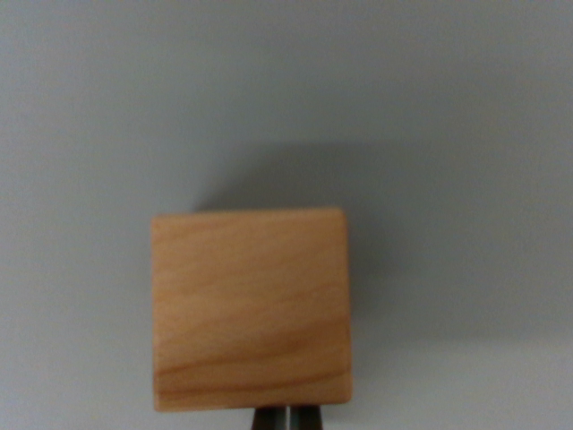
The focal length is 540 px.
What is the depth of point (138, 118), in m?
0.16
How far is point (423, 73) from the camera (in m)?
0.16
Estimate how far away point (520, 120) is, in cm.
16.3
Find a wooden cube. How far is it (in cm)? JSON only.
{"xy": [252, 302], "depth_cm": 12.0}
